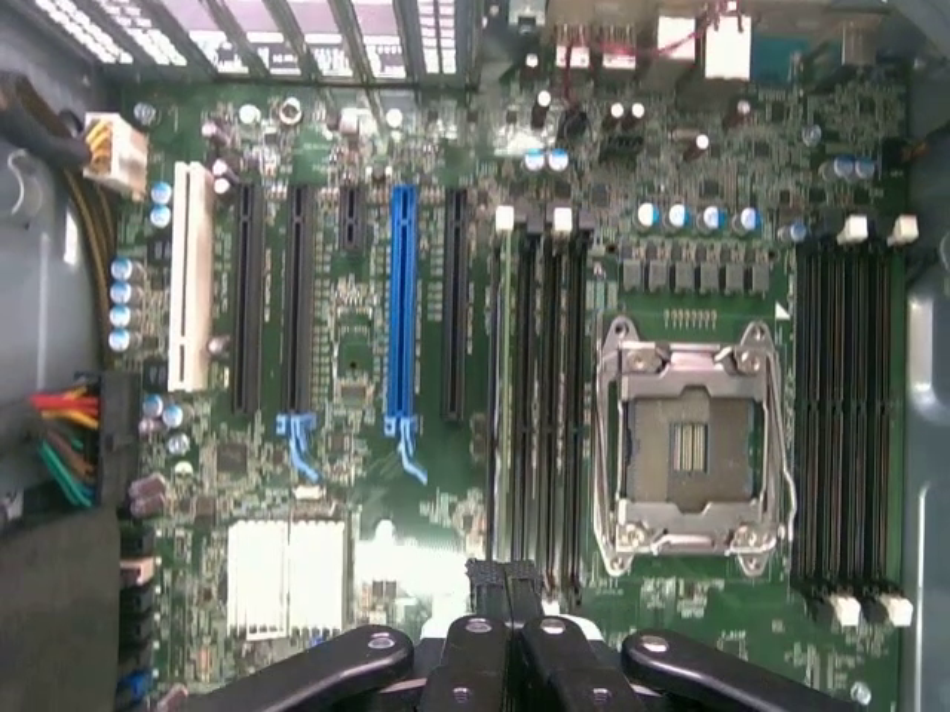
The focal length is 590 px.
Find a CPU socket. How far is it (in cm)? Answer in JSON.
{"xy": [688, 423], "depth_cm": 23.6}
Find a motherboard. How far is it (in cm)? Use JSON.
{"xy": [558, 319], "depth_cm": 23.6}
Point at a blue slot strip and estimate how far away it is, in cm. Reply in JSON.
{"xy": [401, 408], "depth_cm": 22.9}
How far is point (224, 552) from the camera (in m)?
0.233
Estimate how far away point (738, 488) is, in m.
0.236
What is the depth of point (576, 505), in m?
0.236
